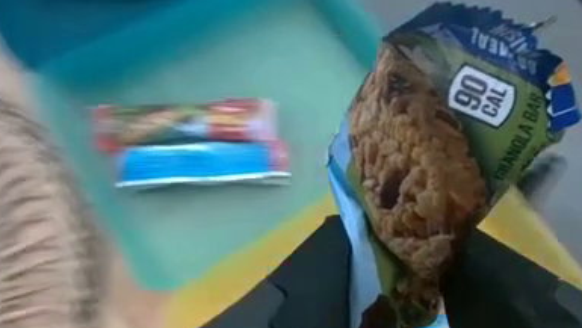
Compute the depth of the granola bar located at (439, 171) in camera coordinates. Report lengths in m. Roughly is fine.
0.07 meters.
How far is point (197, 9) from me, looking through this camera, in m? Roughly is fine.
0.40 meters.
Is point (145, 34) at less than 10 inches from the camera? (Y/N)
N.
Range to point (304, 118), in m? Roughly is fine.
0.42 meters.
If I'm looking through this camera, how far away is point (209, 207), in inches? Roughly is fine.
15 inches.
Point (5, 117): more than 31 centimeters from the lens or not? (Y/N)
Y.
